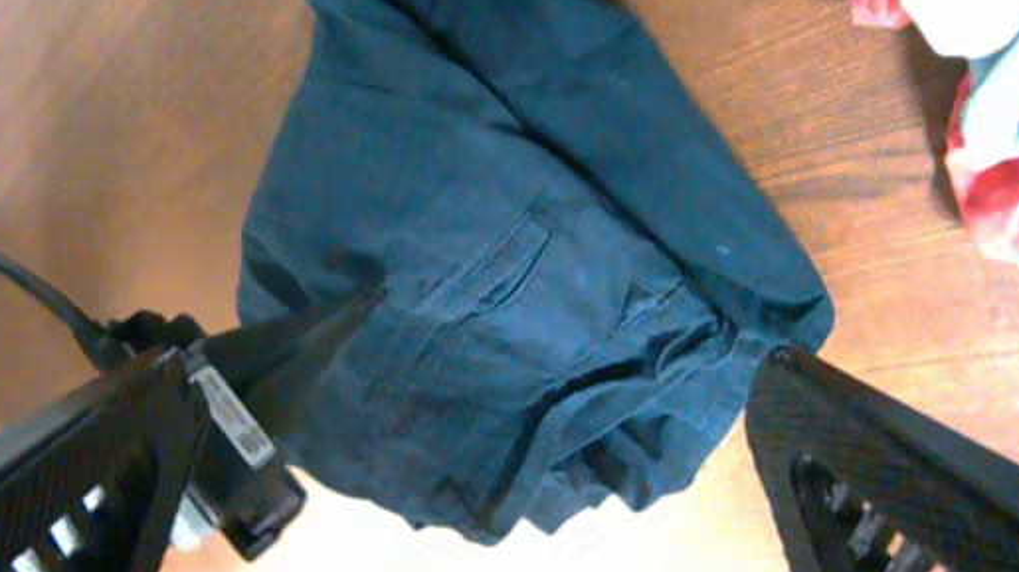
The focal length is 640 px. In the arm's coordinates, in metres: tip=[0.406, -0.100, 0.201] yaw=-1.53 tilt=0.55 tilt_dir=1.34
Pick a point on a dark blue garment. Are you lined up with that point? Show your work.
Dark blue garment: pixel (503, 163)
Going straight down, the gripper lands at: (723, 191)
Error right in the picture ≈ -0.080 m
Error up in the picture ≈ 0.008 m
Picture right, in the arm's axes = (cos(yaw), sin(yaw)) = (cos(-1.53), sin(-1.53)) = (0.041, -0.999)
Picture up, in the arm's axes = (-sin(yaw), cos(yaw)) = (0.999, 0.041)
Move = error right × picture right + error up × picture up = -0.080 × (0.041, -0.999) + 0.008 × (0.999, 0.041) = (0.005, 0.080) m
Goal = tip + move = (0.406, -0.100) + (0.005, 0.080) = (0.411, -0.020) m
Length of the move = √(0.005² + 0.080²) = 0.080 m
Lined up (within 0.02 m)? 0.080 ≥ 0.02, so no
